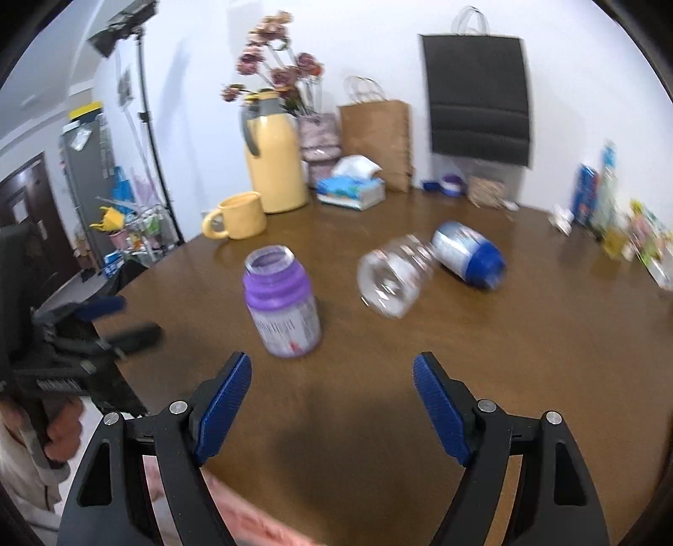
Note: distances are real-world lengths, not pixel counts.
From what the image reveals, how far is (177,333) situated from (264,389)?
0.164 meters

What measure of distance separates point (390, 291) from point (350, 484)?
0.666ft

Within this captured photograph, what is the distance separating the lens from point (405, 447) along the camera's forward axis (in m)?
0.165

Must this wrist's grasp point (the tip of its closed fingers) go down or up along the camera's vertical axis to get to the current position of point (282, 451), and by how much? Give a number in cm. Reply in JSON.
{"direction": "down", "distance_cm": 9.7}

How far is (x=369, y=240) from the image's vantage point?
44.3 cm

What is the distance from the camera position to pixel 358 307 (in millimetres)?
305

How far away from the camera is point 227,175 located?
1.081 m

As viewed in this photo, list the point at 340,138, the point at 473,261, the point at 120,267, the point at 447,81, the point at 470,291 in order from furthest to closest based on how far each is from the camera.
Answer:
the point at 120,267 > the point at 340,138 > the point at 447,81 > the point at 470,291 > the point at 473,261

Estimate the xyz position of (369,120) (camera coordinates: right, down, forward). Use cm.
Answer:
(10.3, -45.6, 60.9)

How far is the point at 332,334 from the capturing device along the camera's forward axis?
27.5cm

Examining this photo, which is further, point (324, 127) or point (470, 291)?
point (324, 127)

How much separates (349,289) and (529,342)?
235 mm

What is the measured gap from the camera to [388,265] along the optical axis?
0.260 metres

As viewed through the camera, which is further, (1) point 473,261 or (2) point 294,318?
(1) point 473,261

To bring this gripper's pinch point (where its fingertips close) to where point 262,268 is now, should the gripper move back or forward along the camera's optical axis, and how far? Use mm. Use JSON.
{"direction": "forward", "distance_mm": 82}

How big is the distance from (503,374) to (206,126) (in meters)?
1.370

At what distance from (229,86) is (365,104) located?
449 mm

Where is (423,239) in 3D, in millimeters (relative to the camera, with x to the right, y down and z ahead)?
(159, -78, 426)

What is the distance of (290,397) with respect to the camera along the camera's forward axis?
0.215 m

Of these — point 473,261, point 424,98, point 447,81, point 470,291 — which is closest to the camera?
point 473,261

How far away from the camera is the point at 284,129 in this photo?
526 mm

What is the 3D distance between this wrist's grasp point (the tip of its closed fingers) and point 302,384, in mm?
116

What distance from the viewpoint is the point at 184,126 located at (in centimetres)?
101.8

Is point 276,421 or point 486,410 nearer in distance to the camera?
point 486,410

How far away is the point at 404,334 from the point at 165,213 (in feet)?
6.383

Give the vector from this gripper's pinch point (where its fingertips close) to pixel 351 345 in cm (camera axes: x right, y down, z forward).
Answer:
(1.8, 2.6, 12.9)

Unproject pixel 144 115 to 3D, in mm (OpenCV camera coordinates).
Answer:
(-692, -622, 605)
